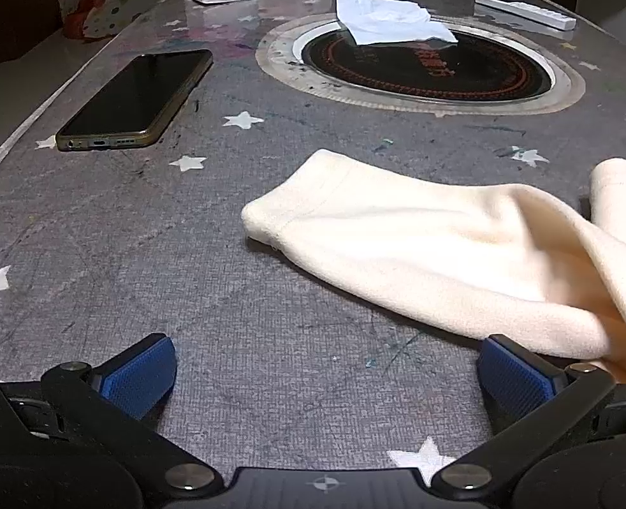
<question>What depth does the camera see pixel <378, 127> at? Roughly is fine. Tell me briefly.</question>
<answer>The z-distance from the camera to pixel <378, 127> is 29 cm.</answer>
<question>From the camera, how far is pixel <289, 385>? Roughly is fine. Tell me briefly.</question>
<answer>The distance from the camera to pixel <289, 385> is 16 cm.</answer>
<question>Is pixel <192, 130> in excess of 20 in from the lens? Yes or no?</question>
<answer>no</answer>
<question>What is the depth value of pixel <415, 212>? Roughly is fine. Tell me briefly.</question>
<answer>The camera is separated from pixel <415, 212> by 21 cm.</answer>
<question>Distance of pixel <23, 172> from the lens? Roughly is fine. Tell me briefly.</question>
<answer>From the viewpoint of this photo, pixel <23, 172> is 27 cm away.</answer>
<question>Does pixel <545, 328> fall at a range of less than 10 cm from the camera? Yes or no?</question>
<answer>no</answer>
